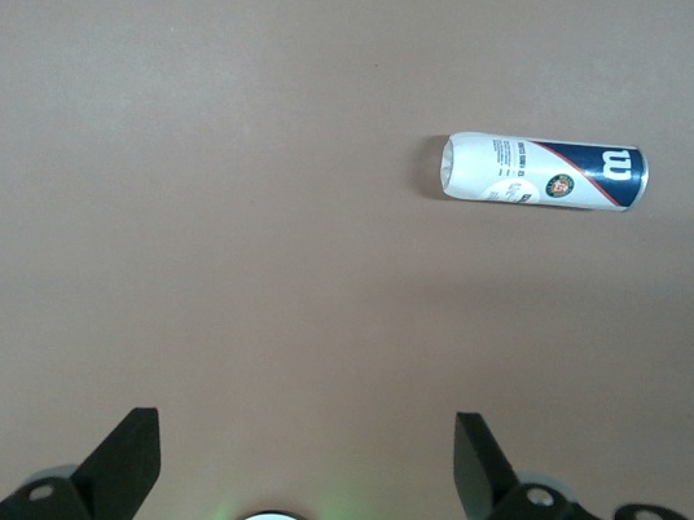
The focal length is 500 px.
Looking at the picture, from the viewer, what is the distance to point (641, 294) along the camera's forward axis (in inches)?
25.71

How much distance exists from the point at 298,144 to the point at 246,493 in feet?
1.597

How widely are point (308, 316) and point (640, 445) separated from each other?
0.500 metres

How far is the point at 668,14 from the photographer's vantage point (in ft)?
1.877

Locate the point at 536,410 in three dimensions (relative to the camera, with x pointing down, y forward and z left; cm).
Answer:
(20.5, 68.8, -25.8)

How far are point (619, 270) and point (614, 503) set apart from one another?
348mm

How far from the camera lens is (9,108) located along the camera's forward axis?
1.880 ft

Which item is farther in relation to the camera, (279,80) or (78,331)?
(78,331)

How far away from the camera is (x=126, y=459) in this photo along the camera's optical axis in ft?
0.420

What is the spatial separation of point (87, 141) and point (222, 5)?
0.736 ft

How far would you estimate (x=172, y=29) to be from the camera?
0.559 meters

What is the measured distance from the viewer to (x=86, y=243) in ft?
2.017

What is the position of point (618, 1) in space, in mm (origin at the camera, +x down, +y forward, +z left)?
(-295, 567, -309)

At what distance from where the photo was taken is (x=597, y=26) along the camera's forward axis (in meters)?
0.573

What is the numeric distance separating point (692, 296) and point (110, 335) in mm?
758

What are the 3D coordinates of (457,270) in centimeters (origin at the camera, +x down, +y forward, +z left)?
(1.4, 63.8, -14.0)

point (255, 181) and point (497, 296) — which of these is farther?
point (497, 296)

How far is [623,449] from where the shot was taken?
2.320ft

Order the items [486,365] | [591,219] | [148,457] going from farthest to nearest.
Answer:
[486,365]
[591,219]
[148,457]

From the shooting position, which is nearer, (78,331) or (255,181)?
(255,181)

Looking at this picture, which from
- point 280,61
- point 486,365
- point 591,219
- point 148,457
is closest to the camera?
point 148,457

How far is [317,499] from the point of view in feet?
2.334

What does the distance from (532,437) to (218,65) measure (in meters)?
0.634
